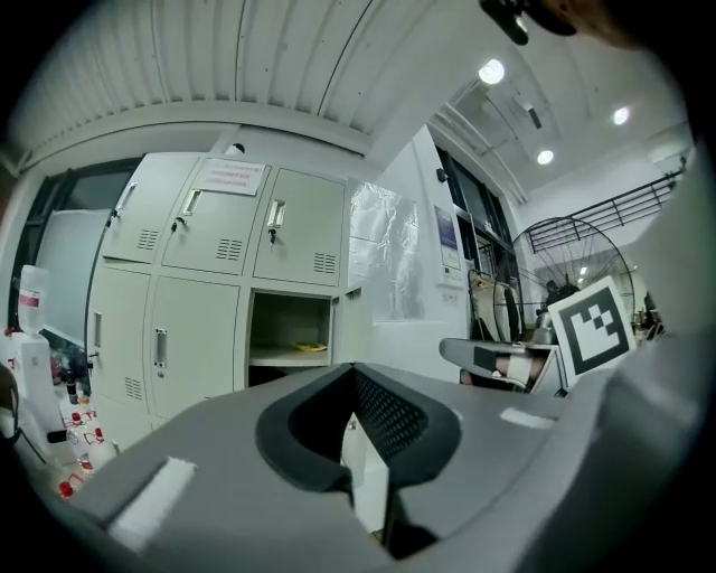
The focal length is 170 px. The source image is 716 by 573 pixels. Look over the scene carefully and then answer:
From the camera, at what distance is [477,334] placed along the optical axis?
57.86 inches

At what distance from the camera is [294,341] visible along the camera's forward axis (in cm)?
79.1

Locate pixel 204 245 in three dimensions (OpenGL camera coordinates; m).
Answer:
(-0.439, 0.115, -0.385)

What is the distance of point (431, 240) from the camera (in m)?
1.490

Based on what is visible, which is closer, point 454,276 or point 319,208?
point 319,208

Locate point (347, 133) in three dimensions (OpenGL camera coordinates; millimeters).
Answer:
(-73, 1322, -1176)

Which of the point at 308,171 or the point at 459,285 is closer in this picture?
the point at 308,171

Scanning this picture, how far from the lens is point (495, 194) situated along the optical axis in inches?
155.39

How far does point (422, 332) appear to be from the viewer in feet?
1.925

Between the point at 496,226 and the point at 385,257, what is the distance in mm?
4674

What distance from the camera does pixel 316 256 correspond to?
52.5cm

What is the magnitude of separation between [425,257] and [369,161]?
1.020 meters

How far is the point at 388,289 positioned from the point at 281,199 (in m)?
0.537

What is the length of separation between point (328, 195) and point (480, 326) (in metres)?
1.793

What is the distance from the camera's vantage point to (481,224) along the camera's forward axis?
281.6cm

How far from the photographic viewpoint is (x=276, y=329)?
768mm

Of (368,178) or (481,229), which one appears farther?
(481,229)

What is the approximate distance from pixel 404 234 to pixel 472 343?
75.2 cm

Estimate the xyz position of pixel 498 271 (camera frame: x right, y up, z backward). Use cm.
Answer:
(285.1, 27.8, -278.4)

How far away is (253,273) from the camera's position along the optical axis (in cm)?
43.7

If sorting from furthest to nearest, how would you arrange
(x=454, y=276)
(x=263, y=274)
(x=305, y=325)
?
(x=454, y=276)
(x=305, y=325)
(x=263, y=274)

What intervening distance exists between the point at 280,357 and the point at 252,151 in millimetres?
1380

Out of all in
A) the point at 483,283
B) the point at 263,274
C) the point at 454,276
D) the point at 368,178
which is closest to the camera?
the point at 263,274
